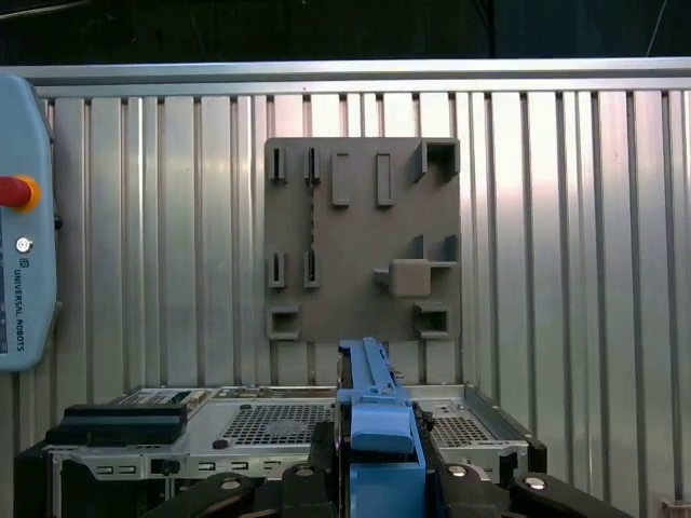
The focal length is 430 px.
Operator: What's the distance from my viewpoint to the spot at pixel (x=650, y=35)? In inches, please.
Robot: 51.2 inches
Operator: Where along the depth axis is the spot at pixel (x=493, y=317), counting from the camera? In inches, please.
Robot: 18.1 inches
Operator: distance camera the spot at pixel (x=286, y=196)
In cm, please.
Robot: 45.0 centimeters
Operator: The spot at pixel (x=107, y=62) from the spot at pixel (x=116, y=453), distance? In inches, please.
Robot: 53.8 inches
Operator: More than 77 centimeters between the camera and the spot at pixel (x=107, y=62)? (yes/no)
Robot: yes
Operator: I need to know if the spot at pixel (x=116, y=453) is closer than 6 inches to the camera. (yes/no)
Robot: no
